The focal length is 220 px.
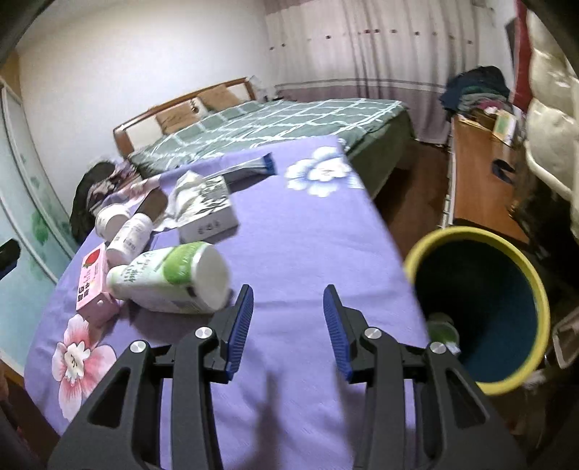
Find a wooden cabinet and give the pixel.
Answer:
[478, 174]

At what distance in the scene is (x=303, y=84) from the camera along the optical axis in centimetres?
271.5

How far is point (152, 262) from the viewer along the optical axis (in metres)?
0.164

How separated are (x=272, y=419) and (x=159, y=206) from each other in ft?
1.112

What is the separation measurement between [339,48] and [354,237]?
3.136 meters

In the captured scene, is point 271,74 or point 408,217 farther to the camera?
point 271,74

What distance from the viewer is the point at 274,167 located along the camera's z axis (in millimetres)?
362

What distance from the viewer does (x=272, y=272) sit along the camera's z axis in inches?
8.02

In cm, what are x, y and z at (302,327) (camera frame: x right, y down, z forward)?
(1.1, 6.7, 15.5)

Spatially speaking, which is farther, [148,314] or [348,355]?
[148,314]

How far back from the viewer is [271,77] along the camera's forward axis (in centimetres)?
284.3

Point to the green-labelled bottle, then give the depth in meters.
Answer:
[170, 278], 0.146 meters

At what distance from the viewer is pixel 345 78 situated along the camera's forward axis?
2321 mm

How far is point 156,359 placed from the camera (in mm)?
64

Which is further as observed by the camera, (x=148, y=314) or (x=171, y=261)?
(x=148, y=314)

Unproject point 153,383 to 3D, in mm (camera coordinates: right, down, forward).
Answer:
(-47, 52, 54)

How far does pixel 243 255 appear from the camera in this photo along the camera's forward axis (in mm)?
229

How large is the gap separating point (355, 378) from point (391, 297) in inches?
4.12

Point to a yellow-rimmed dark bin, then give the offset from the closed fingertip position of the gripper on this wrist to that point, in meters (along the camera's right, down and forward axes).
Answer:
(478, 235), offset (0.275, -0.038, 0.104)

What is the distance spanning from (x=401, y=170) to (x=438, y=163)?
0.517 metres
